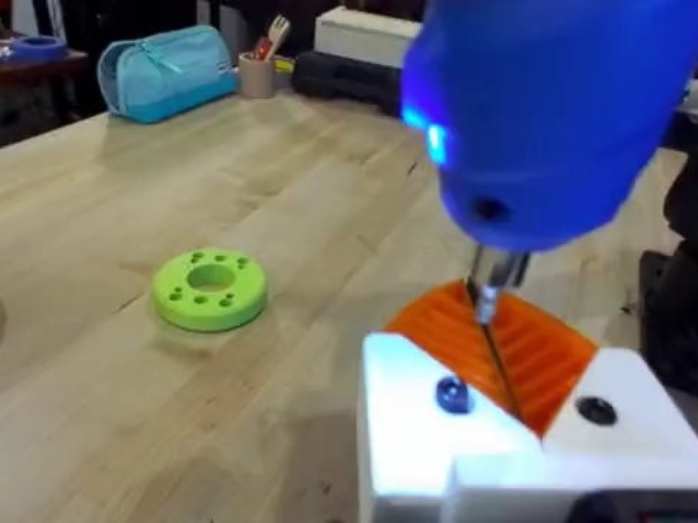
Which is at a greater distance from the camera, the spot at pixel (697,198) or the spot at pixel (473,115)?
the spot at pixel (697,198)
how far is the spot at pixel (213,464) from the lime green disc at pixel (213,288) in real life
~6.4 in
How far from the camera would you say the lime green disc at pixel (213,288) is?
~17.2 in
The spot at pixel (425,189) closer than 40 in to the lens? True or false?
true
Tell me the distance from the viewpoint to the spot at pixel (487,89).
~3.2 in
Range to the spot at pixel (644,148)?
~3.4 in
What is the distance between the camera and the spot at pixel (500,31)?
~3.0 in
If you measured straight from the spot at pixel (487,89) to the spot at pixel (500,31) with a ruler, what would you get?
~0.3 in
